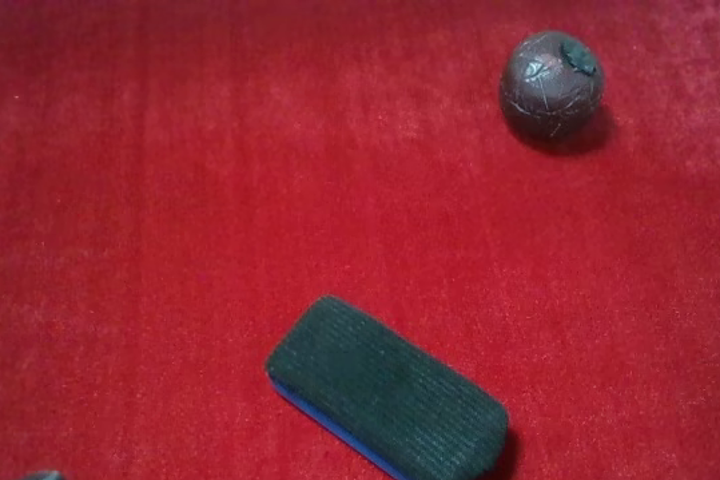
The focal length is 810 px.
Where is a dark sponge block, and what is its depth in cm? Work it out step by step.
Position in the image: (389, 399)
Endpoints: (292, 327), (488, 471)
Span in pixels = sqrt((488 - 292)**2 + (471 - 327)**2) = 243 px
Real span ~ 11.6 cm
Distance = focal length * real span / span in pixels = 810 * 11.6 / 243 = 38.7 cm
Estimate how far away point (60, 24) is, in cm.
56.8
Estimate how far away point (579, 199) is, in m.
0.472
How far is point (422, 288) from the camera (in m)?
0.440
